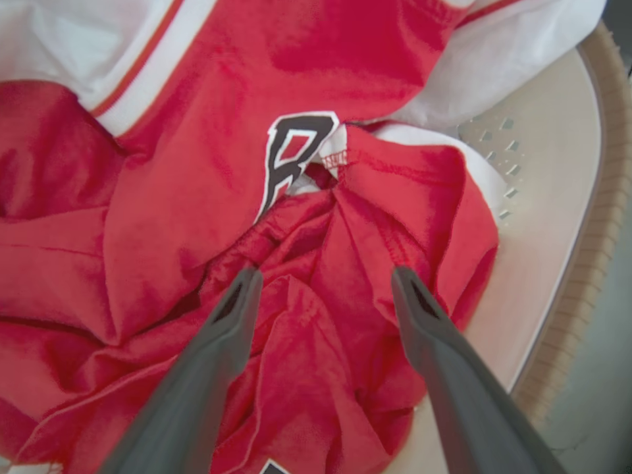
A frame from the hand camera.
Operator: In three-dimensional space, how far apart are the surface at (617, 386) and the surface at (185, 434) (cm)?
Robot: 39.8
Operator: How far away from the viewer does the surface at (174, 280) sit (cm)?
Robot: 14.7
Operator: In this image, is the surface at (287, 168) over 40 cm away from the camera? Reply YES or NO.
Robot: NO
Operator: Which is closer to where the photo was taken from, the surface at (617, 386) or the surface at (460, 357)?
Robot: surface at (460, 357)
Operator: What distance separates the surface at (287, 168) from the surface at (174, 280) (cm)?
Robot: 7.4
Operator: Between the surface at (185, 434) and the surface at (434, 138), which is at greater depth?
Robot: surface at (434, 138)
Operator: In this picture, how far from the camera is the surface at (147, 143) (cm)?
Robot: 15.0
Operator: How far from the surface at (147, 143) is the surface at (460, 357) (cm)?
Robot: 15.4
